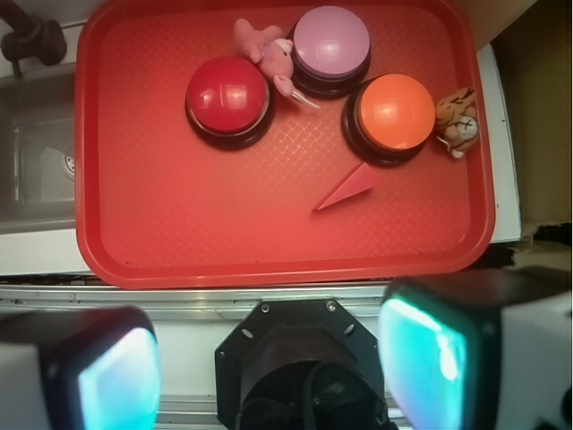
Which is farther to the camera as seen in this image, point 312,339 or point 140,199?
point 140,199

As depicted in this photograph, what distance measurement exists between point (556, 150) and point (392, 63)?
7.40 inches

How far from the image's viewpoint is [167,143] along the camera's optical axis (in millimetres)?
297

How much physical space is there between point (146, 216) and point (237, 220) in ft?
0.303

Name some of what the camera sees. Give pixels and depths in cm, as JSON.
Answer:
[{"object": "lilac button", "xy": [331, 40], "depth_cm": 26.8}, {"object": "red tray", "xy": [180, 233], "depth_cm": 29.4}, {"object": "orange button", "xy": [394, 111], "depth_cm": 26.5}, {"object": "small red wedge block", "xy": [348, 190], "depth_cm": 26.9}, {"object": "red button", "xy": [228, 94], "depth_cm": 25.9}]

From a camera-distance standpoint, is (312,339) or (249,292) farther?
(249,292)

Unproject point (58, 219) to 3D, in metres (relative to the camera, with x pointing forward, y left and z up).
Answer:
(0.292, 0.220, -0.001)

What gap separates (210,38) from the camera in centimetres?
30.1

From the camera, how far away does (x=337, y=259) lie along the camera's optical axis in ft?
0.966

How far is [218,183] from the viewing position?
0.296 metres

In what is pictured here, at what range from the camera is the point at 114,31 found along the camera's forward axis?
0.986 feet

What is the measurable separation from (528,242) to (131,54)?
47.8cm

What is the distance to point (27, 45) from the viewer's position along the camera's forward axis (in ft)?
0.879

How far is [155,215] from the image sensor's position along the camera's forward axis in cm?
29.5

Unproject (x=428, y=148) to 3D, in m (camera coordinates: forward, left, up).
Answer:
(0.300, -0.162, 0.074)

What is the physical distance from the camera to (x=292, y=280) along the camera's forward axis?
28.5 cm

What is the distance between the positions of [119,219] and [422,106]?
0.312 m
